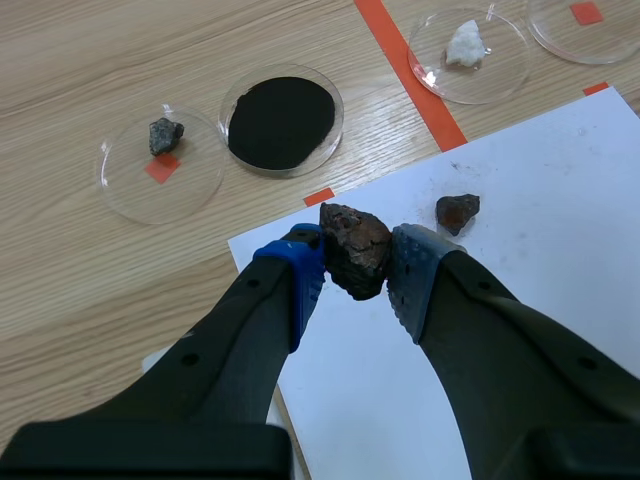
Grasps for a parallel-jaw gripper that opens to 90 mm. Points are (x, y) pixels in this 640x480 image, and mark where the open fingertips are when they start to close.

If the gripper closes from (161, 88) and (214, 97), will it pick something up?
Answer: No

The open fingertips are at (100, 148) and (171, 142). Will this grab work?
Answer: No

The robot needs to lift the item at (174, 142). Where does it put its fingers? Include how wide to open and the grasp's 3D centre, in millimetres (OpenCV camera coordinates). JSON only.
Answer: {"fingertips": [[140, 163], [199, 125]], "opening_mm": 50, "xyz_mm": [-109, -73, 278]}

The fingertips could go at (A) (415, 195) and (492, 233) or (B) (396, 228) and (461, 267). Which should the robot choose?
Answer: A

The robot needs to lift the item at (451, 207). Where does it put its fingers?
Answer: [[421, 195], [483, 234]]

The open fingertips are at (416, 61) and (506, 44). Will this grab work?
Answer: Yes

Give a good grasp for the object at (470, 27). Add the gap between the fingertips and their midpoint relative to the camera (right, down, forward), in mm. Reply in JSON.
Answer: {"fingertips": [[428, 56], [491, 43]], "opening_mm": 50, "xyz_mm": [102, -148, 292]}

